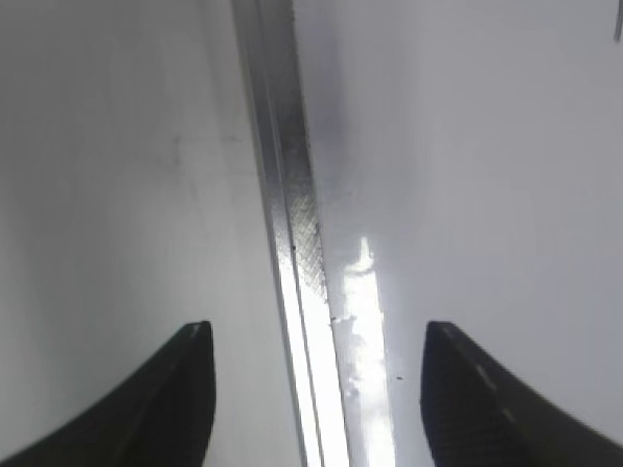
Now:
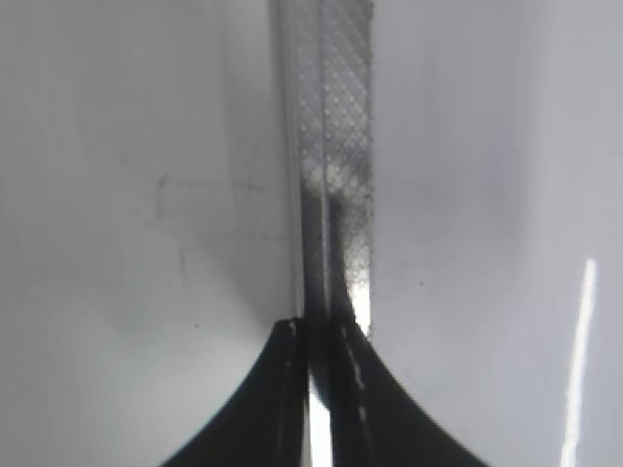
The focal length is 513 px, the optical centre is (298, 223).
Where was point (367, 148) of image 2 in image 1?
[300, 104]
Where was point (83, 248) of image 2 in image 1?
[129, 183]
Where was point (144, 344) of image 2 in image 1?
[171, 249]
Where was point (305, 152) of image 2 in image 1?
[261, 113]
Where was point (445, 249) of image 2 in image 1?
[363, 171]
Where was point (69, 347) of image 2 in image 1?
[123, 251]
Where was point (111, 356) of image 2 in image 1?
[149, 257]
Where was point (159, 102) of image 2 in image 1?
[171, 87]
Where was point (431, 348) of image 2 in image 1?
[362, 242]
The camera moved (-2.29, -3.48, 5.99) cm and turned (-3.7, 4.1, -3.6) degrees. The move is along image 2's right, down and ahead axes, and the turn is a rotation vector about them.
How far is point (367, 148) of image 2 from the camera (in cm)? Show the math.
Match in image 1: (300, 104)
Lens distortion: small
Corrected for the turn = (300, 104) rotated by (3.7, -4.1, 3.6) degrees = (272, 67)
Parallax in x = 272 − 367 = -95 px
Pixels from centre = 272 − 298 = -26 px
Depth = (focal length × move right − pixels from centre × move ahead) / parallax = (513 × (-2.29) − (-26) × 5.99) / (-95) = (-1174.77 − (-155.74)) / (-95) = -1019.03 / (-95) = 10.7 cm
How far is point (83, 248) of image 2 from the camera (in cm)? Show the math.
Match in image 1: (129, 183)
Lens distortion: small
Corrected for the turn = (129, 183) rotated by (3.7, -4.1, 3.6) degrees = (90, 136)
Parallax in y = 136 − 248 = -112 px
Pixels from centre = 136 − 223 = -87 px
Depth = (focal length × move down − pixels from centre × move ahead) / parallax = (513 × (-3.48) − (-87) × 5.99) / (-112) = (-1785.24 − (-521.13)) / (-112) = -1264.11 / (-112) = 11.3 cm
